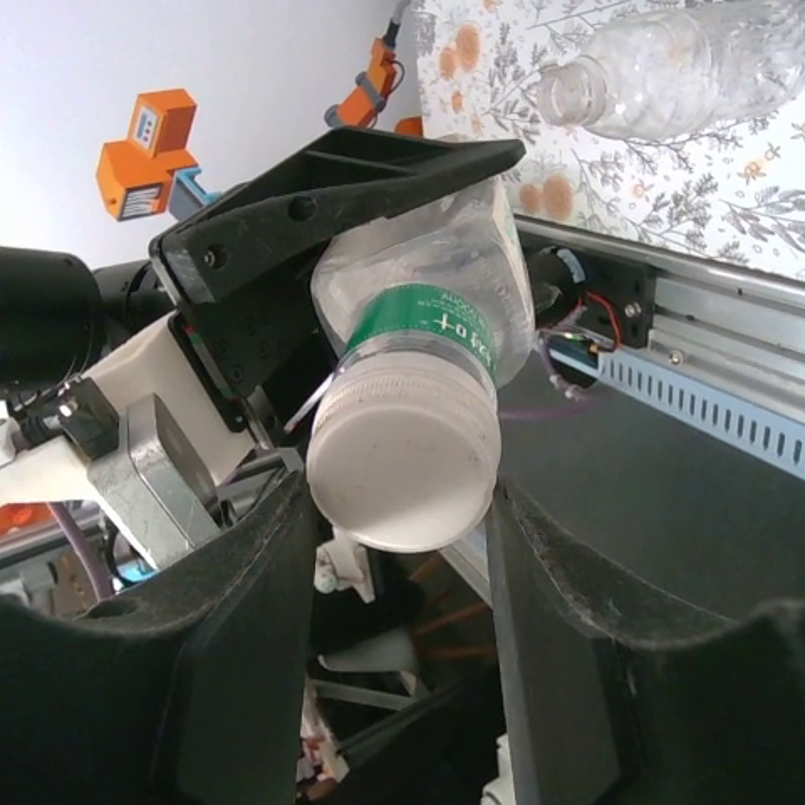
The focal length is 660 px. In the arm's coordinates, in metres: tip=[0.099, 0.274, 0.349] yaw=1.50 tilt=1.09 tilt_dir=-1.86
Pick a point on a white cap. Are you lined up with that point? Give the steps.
White cap: at (406, 445)
Going straight down, the gripper lands: right of the image
Gap right in the image ~ 0.010 m, ignoring height (the point only appears left of the landing spot because of the viewpoint)
Gap up in the image ~ 0.023 m
Image right, in the arm's axes = (cos(yaw), sin(yaw)) = (cos(1.50), sin(1.50)) = (0.071, 0.997)
Image up, in the arm's axes = (-sin(yaw), cos(yaw)) = (-0.997, 0.071)
Move = gap right * image right + gap up * image up = 0.010 * (0.071, 0.997) + 0.023 * (-0.997, 0.071) = (-0.022, 0.012) m
Target = tip + move = (0.099, 0.274) + (-0.022, 0.012) = (0.077, 0.286) m
Length of the move = sqrt((-0.022)**2 + 0.012**2) = 0.025 m
Lined up (within 0.02 m)? 0.025 >= 0.02, so no
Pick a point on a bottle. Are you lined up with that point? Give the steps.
Bottle: at (661, 74)
Going straight down, the gripper lands: right of the image
Gap right in the image ~ -0.161 m
Gap up in the image ~ 0.033 m
Image right, in the arm's axes = (cos(yaw), sin(yaw)) = (cos(1.50), sin(1.50)) = (0.071, 0.997)
Image up, in the arm's axes = (-sin(yaw), cos(yaw)) = (-0.997, 0.071)
Move = gap right * image right + gap up * image up = -0.161 * (0.071, 0.997) + 0.033 * (-0.997, 0.071) = (-0.044, -0.158) m
Target = tip + move = (0.099, 0.274) + (-0.044, -0.158) = (0.055, 0.116) m
Length of the move = sqrt((-0.044)**2 + (-0.158)**2) = 0.164 m
Lined up (within 0.02 m)? 0.164 >= 0.02, so no
